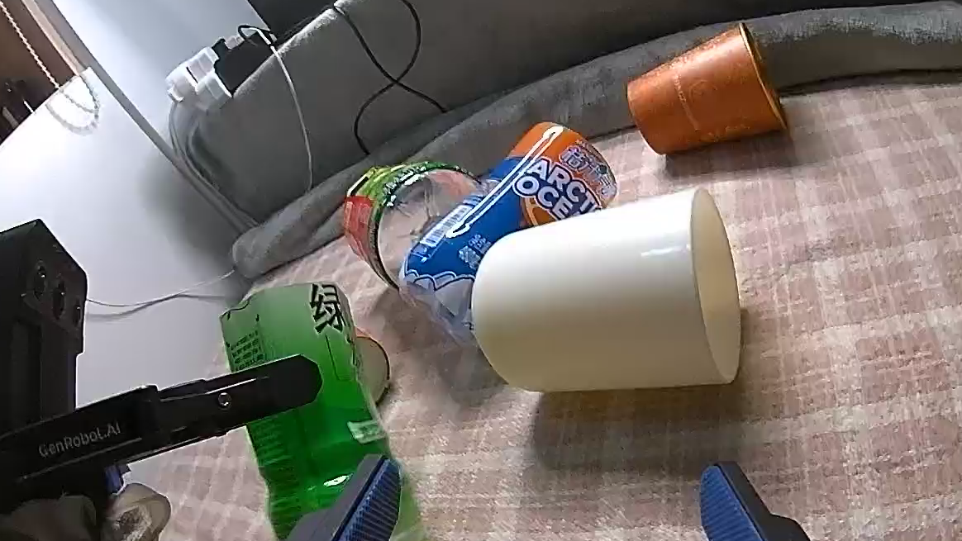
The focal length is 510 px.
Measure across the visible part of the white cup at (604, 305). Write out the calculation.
Physical size ≈ 6.7 cm
Edge pixels: (597, 211), (612, 388)
Apparent size = √((612 - 597)² + (388 - 211)²) = 178 px
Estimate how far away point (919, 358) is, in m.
0.156
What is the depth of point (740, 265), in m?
0.231
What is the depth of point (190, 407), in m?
0.137
